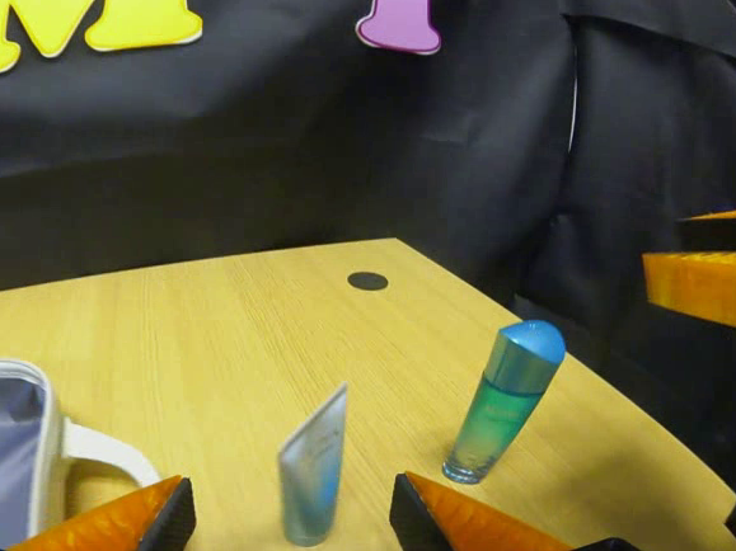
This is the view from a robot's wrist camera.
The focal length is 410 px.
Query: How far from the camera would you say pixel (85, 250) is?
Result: 41.4cm from the camera.
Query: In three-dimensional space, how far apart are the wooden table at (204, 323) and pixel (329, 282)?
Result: roughly 17.0cm
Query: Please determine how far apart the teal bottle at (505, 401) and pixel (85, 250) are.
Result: They're about 49.1cm apart.
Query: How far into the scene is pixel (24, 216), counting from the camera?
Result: It's 34.8cm away.
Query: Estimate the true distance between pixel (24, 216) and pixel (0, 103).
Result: Just about 17.0cm.
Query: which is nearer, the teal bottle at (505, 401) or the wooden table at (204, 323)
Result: It's the teal bottle.
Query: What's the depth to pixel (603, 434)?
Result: Looks like 29.8cm.
